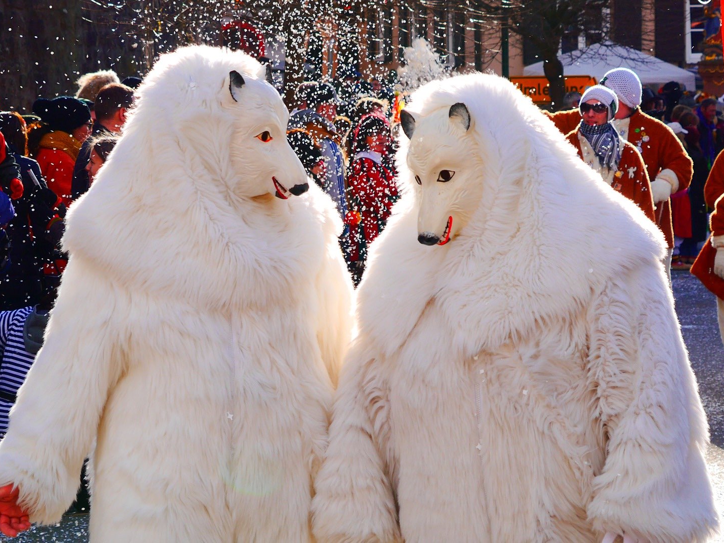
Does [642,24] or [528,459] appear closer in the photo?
[528,459]

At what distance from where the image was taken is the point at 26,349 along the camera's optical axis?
4.69 meters

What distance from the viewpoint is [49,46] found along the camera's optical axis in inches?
464

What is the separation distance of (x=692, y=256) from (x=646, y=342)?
1269 cm

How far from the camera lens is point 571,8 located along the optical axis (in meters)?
21.2

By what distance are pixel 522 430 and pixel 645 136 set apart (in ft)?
19.1

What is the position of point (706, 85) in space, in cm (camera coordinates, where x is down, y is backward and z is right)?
(-598, -3422, 1105)

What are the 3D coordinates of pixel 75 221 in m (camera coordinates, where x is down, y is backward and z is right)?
(-0.13, -2.79, -0.76)

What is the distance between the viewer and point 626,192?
675 centimetres

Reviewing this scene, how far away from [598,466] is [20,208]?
14.4 ft

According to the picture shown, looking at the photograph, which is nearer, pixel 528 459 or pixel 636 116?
pixel 528 459

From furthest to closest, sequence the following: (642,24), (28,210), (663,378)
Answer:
(642,24) → (28,210) → (663,378)

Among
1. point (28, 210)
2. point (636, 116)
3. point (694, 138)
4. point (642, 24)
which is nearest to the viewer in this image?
point (28, 210)

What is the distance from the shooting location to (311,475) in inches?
109

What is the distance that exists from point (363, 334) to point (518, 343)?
1.41 feet

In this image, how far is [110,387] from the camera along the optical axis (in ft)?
9.03

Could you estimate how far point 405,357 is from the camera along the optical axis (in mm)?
2659

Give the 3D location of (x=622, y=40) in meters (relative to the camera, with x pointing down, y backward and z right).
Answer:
(-5.27, -24.22, 5.93)

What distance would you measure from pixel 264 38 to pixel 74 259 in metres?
9.24

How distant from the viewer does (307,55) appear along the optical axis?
1203 cm

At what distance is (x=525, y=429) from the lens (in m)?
2.53

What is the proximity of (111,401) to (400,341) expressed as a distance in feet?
2.57

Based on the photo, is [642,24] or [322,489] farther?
[642,24]
